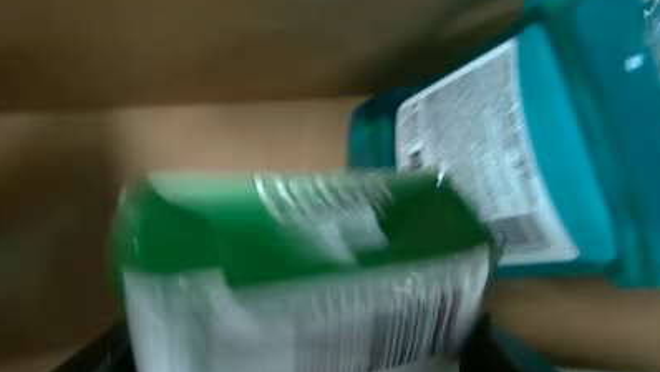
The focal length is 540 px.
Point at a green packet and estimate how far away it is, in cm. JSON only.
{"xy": [304, 296], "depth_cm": 6.7}
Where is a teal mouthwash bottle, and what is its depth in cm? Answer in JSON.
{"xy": [577, 146], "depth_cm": 12.1}
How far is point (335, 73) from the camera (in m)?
0.20
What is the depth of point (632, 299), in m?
0.15
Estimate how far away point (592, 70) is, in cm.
11.8
